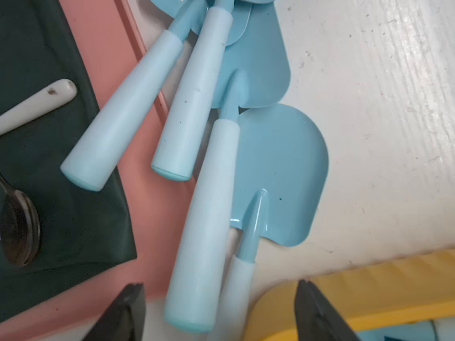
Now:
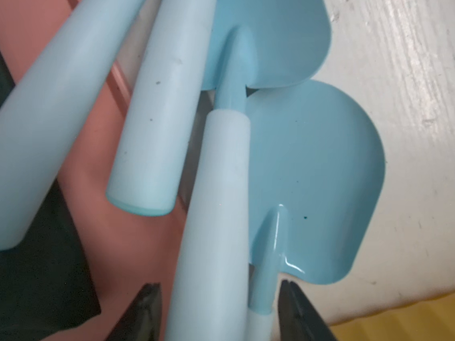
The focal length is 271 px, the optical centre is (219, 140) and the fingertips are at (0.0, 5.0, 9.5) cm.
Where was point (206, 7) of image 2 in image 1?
[216, 60]
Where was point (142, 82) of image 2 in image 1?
[176, 101]
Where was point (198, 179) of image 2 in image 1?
[204, 162]
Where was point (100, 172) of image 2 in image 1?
[144, 160]
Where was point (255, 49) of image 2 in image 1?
[247, 84]
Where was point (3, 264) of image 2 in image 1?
[76, 219]
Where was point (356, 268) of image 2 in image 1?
[313, 236]
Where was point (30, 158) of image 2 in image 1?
[113, 140]
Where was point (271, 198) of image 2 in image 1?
[256, 183]
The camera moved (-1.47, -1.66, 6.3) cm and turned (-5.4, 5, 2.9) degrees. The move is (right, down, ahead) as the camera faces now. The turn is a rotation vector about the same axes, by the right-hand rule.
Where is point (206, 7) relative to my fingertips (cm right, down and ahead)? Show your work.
Match in image 1: (216, 60)
Lens distortion: small
Without the rotation = (216, 60) rotated by (5.4, -5, -2.9) degrees = (187, 32)
Shift in y = 32 - 7 = 25 px
Pixels from centre = 32 - 140 = -108 px
Depth = (focal length · move down - pixels from centre · move ahead) / shift = (271 · (-1.66) - (-108) · 6.3) / 25 = (-449.86 - (-680.4)) / 25 = 230.54 / 25 = 9.2 cm
Right of the camera ≈ -0.5 cm
Down from the camera ≈ -4.2 cm
Offset = (right, down, depth) - fingertips = (-0.5, -4.2, 9.2) - (0.0, 5.0, 9.5) = (-0.5, -9.2, -0.3) cm
Between the fingers? no
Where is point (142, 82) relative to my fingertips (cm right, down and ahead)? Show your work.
Match in image 1: (176, 101)
Lens distortion: small
Without the rotation = (176, 101) rotated by (5.4, -5, -2.9) degrees = (148, 76)
Shift in x = 148 - 142 = 6 px, too small to triangulate
Estimated depth ≈ 9.5 cm
Right of the camera = (x - centre x) · depth / focal length = (142 - 219) · 9.5 / 271 = -2.7 cm
Down from the camera = (y - centre y) · depth / focal length = (82 - 140) · 9.5 / 271 = -2.0 cm
Offset = (right, down, depth) - fingertips = (-2.7, -2.0, 9.5) - (0.0, 5.0, 9.5) = (-2.7, -7.0, 0.0) cm
Between the fingers? no
